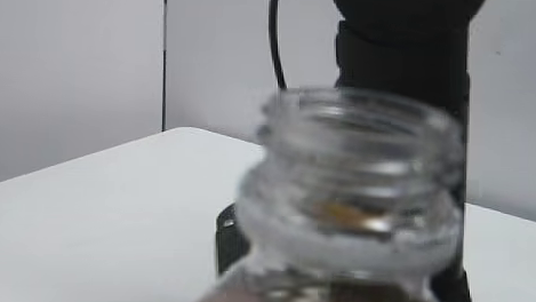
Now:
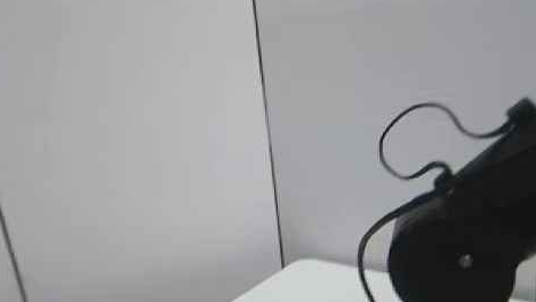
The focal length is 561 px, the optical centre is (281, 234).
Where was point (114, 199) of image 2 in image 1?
out of view
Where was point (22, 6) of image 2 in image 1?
out of view
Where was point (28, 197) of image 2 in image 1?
out of view
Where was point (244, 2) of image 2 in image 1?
out of view
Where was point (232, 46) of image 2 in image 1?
out of view
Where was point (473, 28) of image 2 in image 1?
out of view
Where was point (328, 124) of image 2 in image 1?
out of view
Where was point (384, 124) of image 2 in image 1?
out of view
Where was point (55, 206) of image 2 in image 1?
out of view
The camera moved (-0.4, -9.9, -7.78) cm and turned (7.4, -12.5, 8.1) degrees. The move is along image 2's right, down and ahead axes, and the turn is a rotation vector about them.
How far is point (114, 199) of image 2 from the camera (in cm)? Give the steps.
In image 1: out of view, so can't triangulate
Depth by eye ~ 71.5 cm
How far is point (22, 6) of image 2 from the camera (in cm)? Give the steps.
In image 1: out of view, so can't triangulate
Depth by eye ~ 60.2 cm
